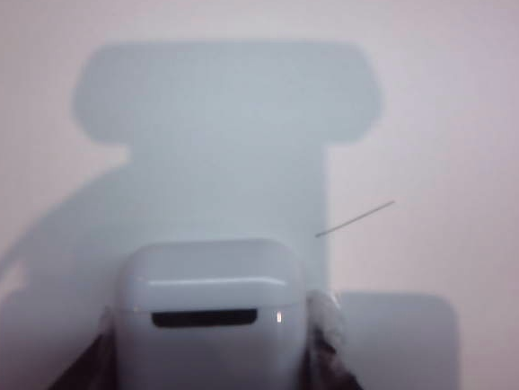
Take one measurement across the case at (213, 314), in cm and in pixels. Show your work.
Physical size: about 4.0 cm
Opposite edges: (115, 314), (305, 314)
Size in pixels = 305 - 115 = 190 px
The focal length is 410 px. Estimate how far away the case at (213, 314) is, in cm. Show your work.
Depth = focal length * physical size / size in pixels = 410 * 4.0 / 190 = 8.6 cm
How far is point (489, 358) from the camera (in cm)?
10.3
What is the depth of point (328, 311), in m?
0.106
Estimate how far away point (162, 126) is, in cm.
11.2
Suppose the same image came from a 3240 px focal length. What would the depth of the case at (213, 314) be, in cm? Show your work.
Depth = focal length * physical size / size in pixels = 3240 * 4.0 / 190 = 68.2 cm
